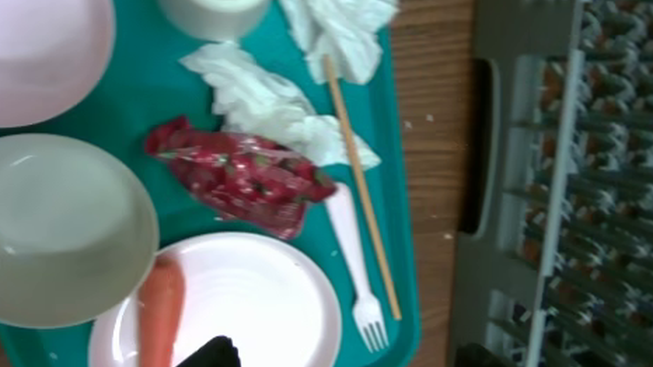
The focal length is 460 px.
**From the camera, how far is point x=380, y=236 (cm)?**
approx. 38.7 cm

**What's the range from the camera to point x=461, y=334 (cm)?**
approx. 42.3 cm

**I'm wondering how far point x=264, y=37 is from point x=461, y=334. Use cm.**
approx. 31.6 cm

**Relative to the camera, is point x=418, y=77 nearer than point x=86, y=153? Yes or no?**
no

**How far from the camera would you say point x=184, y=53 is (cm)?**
approx. 31.1 cm

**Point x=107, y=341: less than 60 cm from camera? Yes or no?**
yes

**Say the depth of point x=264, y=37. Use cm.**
approx. 32.2 cm

